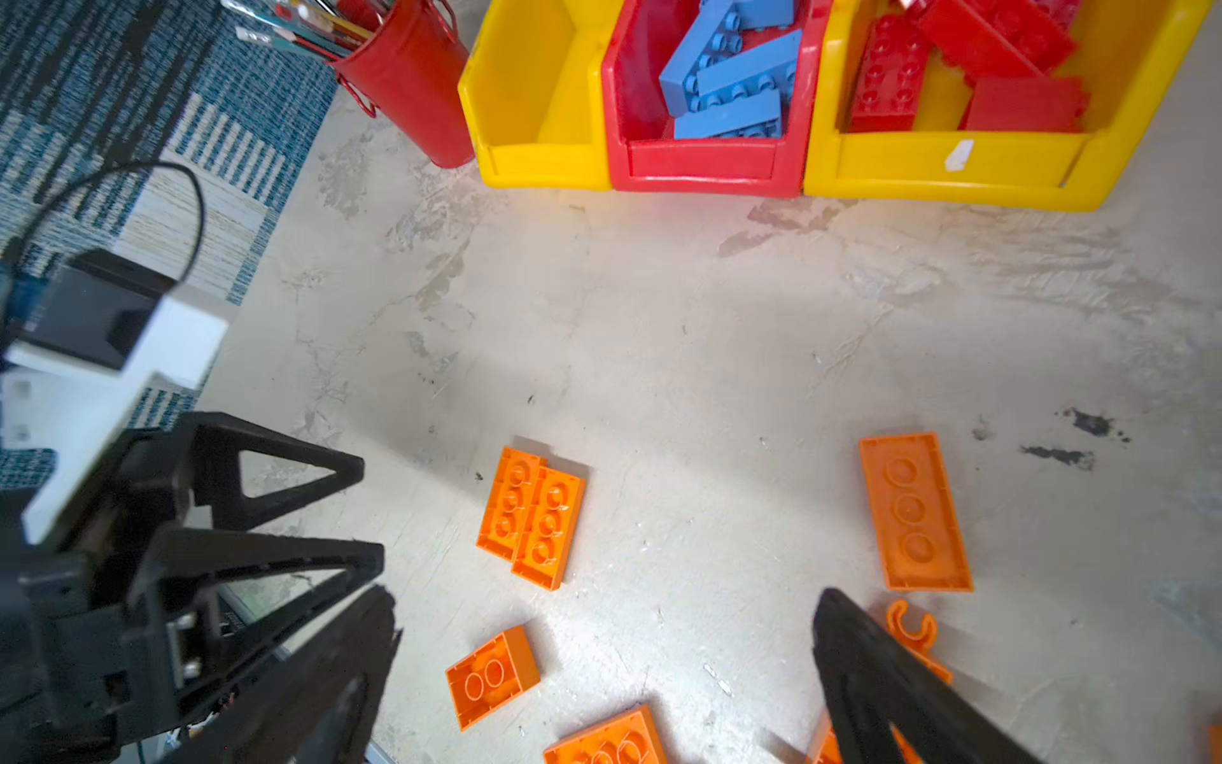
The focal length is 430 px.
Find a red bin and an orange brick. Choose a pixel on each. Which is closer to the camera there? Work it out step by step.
Red bin: pixel (405, 67), depth ~ 33.4 cm
Orange brick: pixel (494, 675), depth ~ 25.3 cm
Compare the depths: 25.3 < 33.4
Closer: orange brick
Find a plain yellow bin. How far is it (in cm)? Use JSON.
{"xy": [1046, 170], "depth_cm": 18.6}
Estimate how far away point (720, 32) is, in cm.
28.7
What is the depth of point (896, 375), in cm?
22.3
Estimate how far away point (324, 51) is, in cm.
31.7
